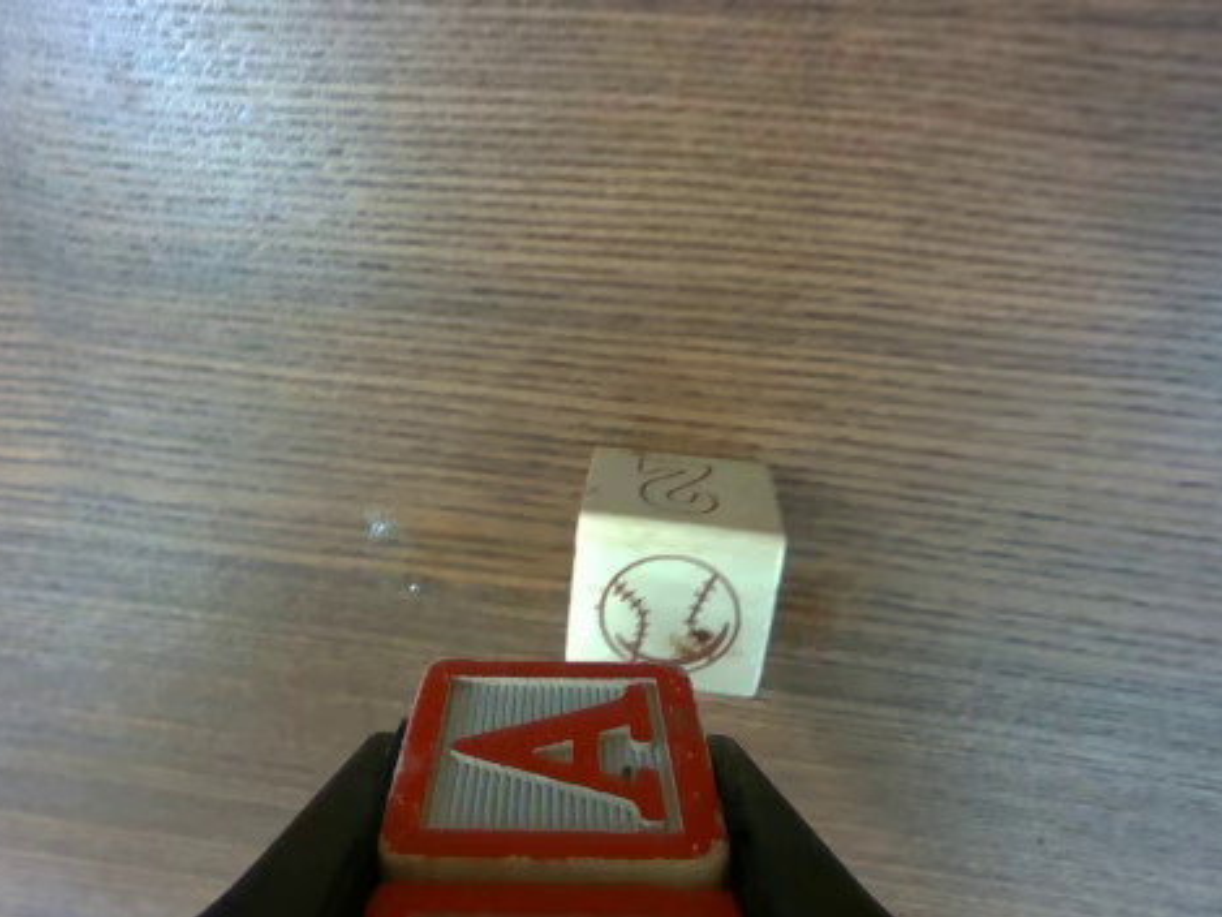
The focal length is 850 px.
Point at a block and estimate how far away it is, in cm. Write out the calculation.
Position in the image: (678, 569)
Endpoints: (576, 560), (778, 582)
Size in the image = √((778 − 576)² + (582 − 560)²) = 203 px
Physical size ≈ 2.9 cm
Depth = focal length × physical size ÷ size in the image = 850 × 2.9 ÷ 203 = 12.1 cm
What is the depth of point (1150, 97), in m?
0.120
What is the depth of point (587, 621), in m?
0.126
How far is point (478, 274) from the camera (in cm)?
14.2
